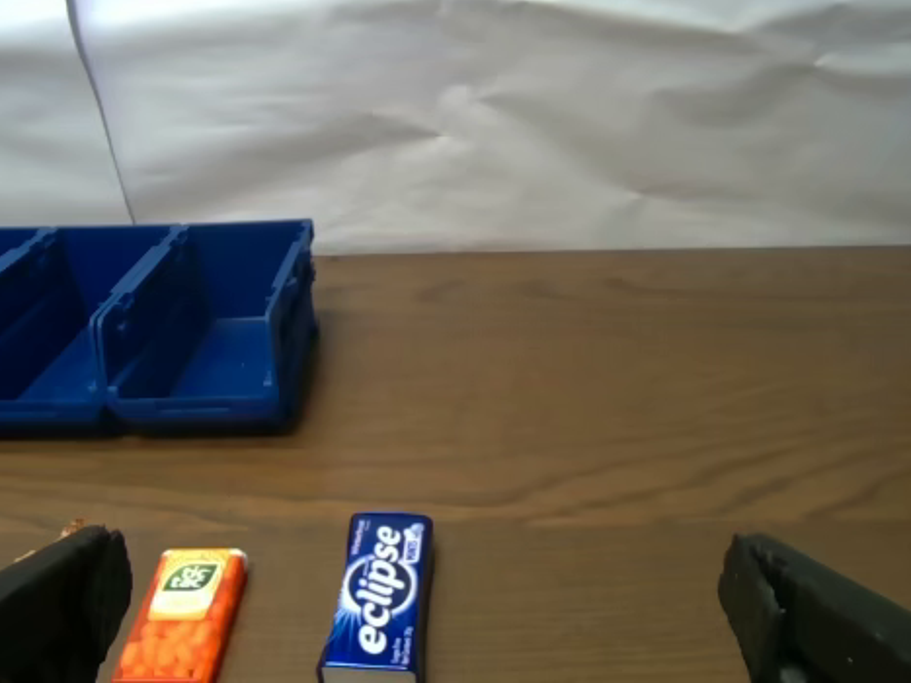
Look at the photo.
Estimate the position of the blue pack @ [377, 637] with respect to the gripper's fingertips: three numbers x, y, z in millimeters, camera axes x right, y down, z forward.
(-21, 86, 149)
